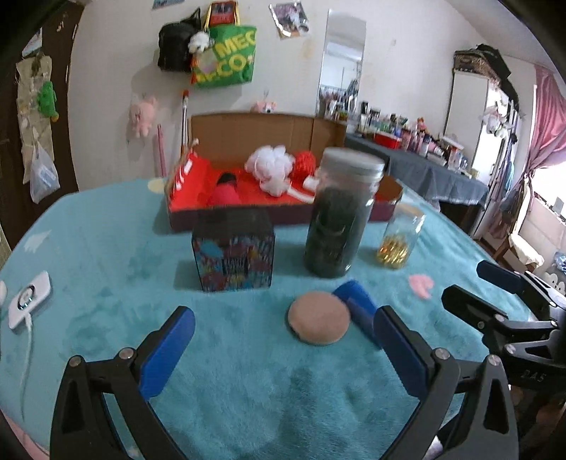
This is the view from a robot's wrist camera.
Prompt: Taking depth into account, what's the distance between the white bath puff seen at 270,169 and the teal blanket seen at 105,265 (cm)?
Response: approximately 31.6 centimeters

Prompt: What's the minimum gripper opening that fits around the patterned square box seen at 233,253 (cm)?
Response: approximately 6.7 centimeters

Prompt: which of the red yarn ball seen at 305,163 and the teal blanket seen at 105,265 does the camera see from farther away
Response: the red yarn ball

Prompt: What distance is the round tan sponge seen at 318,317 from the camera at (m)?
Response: approximately 0.175 meters

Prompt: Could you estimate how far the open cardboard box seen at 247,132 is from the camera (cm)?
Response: approximately 43.2 centimeters

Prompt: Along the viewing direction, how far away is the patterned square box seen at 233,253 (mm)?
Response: approximately 174 millimeters

